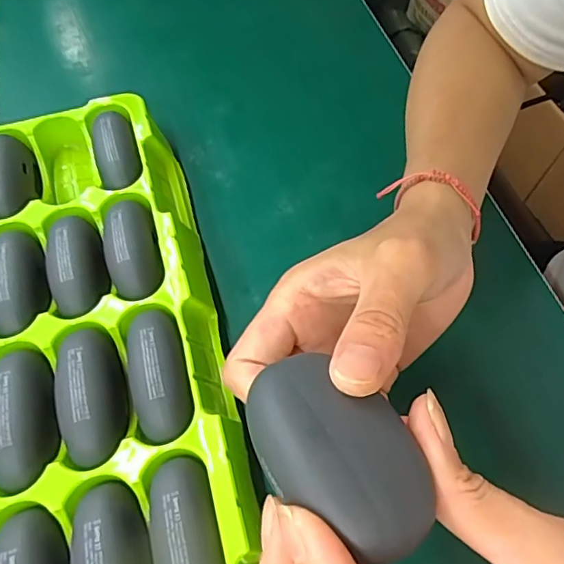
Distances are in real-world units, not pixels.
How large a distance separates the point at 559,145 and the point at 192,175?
687 mm

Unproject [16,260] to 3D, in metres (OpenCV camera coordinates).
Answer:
(-0.134, -0.011, 0.287)

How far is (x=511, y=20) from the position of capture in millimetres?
297

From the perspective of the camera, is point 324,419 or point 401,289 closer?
point 324,419

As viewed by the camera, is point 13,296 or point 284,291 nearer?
point 284,291

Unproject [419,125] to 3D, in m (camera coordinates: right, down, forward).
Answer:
(0.081, -0.091, 0.300)

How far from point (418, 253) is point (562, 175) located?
0.75m

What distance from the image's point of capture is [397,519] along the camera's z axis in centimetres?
13.9

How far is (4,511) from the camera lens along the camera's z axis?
0.746ft

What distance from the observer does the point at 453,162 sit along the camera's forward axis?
272 millimetres

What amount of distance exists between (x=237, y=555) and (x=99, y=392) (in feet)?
0.30

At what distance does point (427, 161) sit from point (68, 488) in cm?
22.4

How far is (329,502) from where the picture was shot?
140 mm

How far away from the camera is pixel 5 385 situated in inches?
9.74

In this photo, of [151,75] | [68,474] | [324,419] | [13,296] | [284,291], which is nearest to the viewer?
[324,419]

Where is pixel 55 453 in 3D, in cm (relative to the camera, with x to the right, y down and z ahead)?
(-9.7, 7.5, 24.3)

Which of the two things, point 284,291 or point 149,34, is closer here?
point 284,291

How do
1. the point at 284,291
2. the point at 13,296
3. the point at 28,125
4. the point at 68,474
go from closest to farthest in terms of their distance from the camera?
1. the point at 284,291
2. the point at 68,474
3. the point at 13,296
4. the point at 28,125

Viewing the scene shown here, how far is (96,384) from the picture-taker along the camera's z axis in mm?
245

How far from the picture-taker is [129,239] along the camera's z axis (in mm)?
282

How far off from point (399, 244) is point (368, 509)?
0.300 ft

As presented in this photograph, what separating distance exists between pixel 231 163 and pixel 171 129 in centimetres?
4.8

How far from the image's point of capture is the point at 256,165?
0.36 metres
